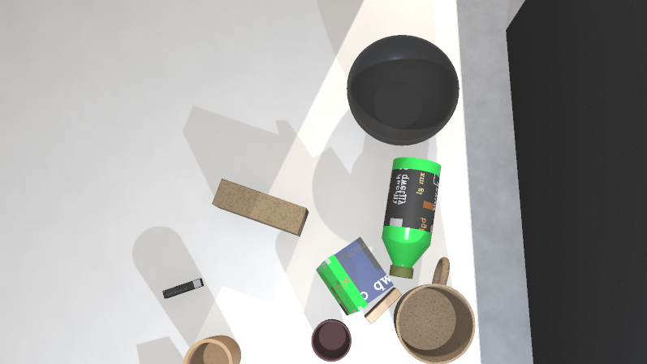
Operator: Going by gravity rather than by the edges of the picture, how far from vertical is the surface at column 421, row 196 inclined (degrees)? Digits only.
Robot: 74
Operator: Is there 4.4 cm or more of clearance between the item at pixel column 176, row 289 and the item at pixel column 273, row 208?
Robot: yep
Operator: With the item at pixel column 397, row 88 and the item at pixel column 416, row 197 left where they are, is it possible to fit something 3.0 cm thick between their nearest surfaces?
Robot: nope
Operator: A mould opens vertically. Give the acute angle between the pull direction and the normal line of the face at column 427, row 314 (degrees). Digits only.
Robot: 0
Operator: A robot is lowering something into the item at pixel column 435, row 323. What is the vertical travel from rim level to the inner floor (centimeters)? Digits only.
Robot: 7.8
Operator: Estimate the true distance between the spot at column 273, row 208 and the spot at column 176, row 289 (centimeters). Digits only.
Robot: 16.8
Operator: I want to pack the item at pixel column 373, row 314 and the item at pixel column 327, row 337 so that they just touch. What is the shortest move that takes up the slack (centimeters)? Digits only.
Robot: 2.5
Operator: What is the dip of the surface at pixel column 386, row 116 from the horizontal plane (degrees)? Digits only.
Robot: 0
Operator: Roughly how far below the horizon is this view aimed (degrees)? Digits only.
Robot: 79
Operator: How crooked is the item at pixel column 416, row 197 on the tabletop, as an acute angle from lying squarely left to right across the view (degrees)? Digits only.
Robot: 80
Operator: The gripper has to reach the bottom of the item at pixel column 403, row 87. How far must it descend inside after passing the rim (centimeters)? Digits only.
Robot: 6.4
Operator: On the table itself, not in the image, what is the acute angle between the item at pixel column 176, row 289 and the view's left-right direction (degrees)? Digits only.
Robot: 18
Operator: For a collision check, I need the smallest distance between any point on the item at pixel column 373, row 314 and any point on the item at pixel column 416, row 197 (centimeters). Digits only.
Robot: 1.4
